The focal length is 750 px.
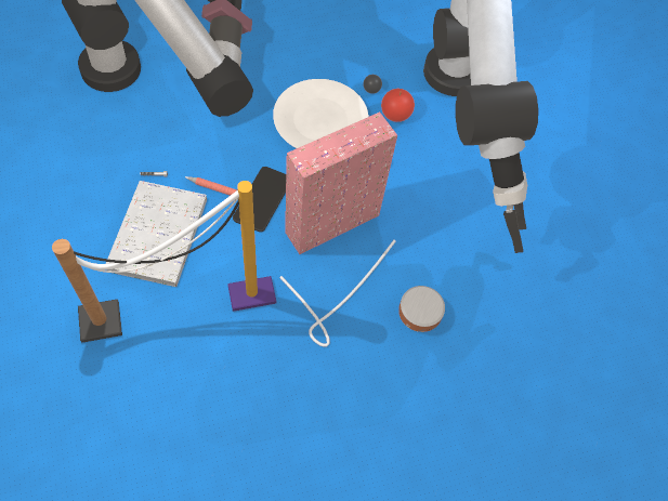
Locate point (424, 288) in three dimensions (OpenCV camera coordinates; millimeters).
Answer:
(174, 73, 1431)

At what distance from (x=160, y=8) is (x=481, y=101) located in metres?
0.637

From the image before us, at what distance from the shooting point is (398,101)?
1.610 meters

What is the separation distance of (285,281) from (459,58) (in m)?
0.638

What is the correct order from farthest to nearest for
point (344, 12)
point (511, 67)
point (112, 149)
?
point (344, 12) → point (112, 149) → point (511, 67)

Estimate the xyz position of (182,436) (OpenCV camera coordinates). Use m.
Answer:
(-0.264, 0.325, 1.300)

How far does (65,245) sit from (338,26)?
3.090ft

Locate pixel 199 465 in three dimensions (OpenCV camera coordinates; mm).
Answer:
(-230, 369, 1278)

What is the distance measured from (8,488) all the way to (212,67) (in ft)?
2.814

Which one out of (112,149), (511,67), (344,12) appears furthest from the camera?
(344,12)

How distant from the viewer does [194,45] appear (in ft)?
4.816

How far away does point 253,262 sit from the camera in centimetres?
130.2

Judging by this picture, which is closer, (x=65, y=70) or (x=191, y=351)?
(x=191, y=351)

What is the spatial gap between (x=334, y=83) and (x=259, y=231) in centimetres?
41.3

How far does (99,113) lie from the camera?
1622mm

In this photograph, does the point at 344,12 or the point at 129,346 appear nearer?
the point at 129,346

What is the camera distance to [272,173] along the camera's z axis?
5.139 feet

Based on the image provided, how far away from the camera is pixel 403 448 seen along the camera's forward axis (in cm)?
131.6

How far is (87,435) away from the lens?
1289mm

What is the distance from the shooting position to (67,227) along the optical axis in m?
1.481

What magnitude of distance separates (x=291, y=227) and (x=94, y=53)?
1.912 feet

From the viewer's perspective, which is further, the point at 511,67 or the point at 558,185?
the point at 558,185

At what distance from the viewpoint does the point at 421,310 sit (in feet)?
4.622
